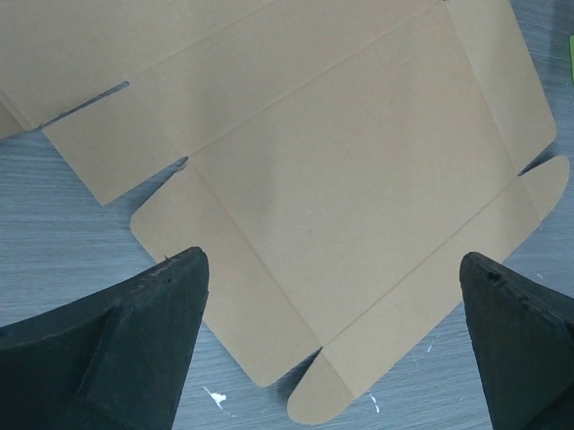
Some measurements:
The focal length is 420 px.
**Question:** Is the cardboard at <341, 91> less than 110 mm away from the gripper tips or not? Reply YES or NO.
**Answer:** NO

